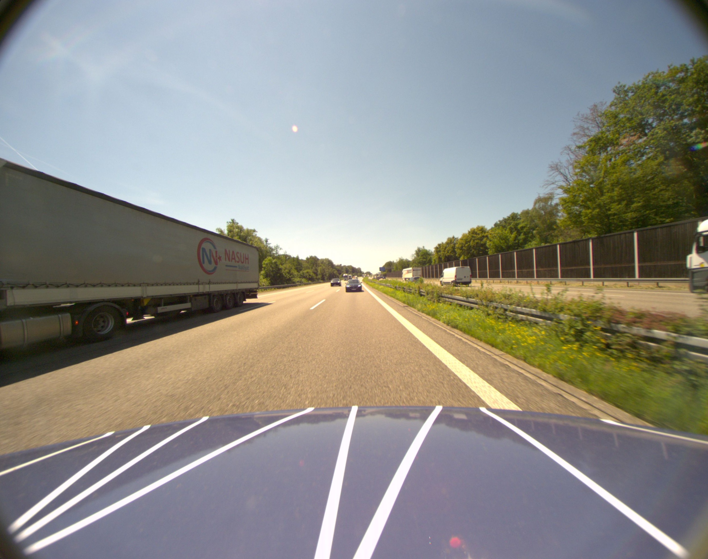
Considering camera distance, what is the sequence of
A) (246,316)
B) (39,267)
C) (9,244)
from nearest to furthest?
(9,244) < (39,267) < (246,316)

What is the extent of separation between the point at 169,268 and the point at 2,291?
4462mm

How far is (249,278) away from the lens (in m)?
16.5

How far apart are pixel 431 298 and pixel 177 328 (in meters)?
11.2

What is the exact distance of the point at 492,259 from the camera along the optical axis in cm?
4413

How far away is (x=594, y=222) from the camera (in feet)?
82.2

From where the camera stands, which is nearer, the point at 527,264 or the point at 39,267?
the point at 39,267

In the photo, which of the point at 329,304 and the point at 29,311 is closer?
the point at 29,311

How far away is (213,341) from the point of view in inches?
276

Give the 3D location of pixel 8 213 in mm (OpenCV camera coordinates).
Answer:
(-7090, -1401, 5075)

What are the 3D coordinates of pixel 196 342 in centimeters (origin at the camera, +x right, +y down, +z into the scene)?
(-448, 169, 703)

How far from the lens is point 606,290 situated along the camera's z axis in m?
19.4

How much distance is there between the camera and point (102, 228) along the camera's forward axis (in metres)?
6.95

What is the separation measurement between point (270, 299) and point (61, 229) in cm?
1604

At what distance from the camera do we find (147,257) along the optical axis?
8.45 metres

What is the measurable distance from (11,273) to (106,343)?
2.69m

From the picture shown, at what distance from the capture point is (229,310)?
13.9 m

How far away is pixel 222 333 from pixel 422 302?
9.67 meters

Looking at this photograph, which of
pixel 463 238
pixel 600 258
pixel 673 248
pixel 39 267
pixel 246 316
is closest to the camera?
pixel 39 267

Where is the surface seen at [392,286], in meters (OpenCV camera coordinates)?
(4.09, 0.43, 27.65)

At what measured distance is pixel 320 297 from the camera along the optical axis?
22.5 meters

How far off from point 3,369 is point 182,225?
6.45 m
